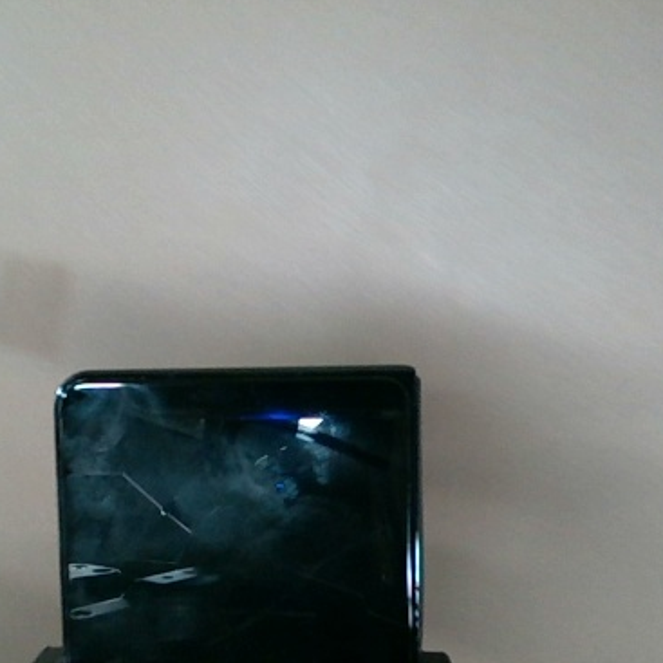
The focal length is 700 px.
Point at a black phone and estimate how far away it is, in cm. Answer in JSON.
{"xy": [241, 503], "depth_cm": 12.9}
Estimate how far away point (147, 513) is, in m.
0.130
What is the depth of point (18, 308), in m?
0.222
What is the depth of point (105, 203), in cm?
21.1
